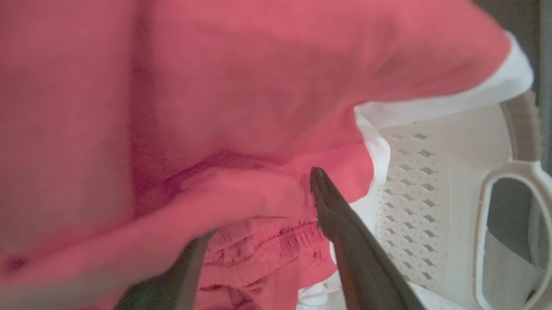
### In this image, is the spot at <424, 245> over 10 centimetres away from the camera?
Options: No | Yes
Yes

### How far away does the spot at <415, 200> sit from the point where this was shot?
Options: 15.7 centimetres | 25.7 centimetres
15.7 centimetres

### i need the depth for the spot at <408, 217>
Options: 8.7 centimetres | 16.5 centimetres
16.5 centimetres

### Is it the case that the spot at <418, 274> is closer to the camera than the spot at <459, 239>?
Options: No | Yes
No

